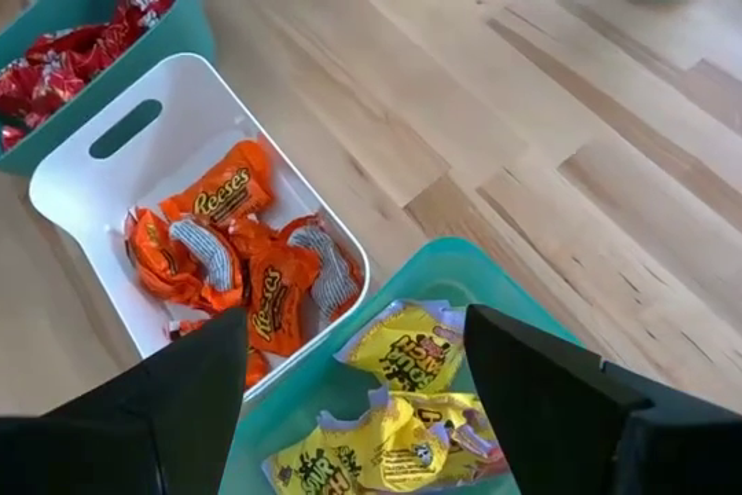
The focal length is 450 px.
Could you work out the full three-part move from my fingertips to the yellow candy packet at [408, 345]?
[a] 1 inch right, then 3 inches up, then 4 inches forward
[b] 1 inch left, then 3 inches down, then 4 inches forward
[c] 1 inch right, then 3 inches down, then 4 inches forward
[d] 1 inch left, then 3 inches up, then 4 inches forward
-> c
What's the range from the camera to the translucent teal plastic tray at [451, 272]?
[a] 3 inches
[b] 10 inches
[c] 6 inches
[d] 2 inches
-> b
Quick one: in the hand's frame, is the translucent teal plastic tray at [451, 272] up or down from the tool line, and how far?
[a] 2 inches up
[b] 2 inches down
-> b
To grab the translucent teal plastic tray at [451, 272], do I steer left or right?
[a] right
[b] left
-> a
